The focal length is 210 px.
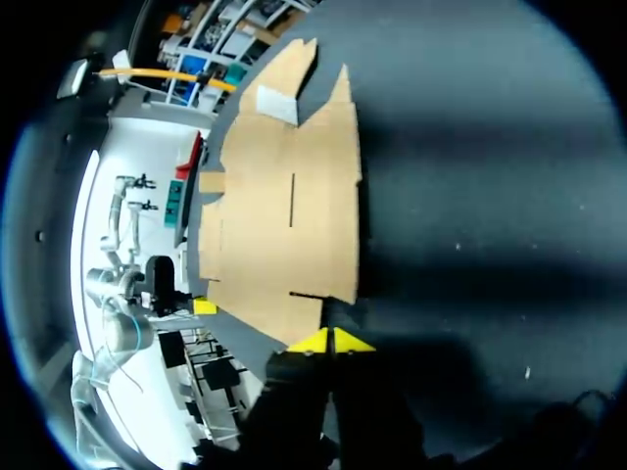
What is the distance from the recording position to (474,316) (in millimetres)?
65

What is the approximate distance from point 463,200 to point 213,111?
386.5 centimetres

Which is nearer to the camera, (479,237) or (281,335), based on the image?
(479,237)

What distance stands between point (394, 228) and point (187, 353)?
6.108 feet

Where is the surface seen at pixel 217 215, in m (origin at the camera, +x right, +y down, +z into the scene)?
(-0.185, -0.060, 0.307)

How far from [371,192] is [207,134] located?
12.495ft

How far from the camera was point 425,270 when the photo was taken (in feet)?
0.271

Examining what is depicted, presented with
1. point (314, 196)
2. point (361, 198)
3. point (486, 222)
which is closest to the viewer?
point (486, 222)

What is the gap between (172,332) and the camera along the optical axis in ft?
4.703

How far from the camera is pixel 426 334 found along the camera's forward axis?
7.9cm

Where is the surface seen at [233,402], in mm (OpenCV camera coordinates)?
(-1725, 2767, 2696)

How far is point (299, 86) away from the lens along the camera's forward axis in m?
0.159

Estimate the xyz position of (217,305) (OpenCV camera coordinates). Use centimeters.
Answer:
(-17.2, 8.5, 28.0)

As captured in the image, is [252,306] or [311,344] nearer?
[311,344]

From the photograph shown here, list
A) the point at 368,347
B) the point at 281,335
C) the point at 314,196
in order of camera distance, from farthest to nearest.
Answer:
the point at 281,335 > the point at 314,196 > the point at 368,347

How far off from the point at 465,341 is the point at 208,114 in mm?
3966

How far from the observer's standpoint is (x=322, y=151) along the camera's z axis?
13.0 cm

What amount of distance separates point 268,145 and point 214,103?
3.491m

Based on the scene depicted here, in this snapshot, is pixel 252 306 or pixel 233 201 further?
pixel 233 201

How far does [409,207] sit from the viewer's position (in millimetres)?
89

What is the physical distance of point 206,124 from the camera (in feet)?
8.299

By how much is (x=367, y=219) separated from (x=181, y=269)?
9.780 feet

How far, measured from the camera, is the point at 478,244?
0.066m
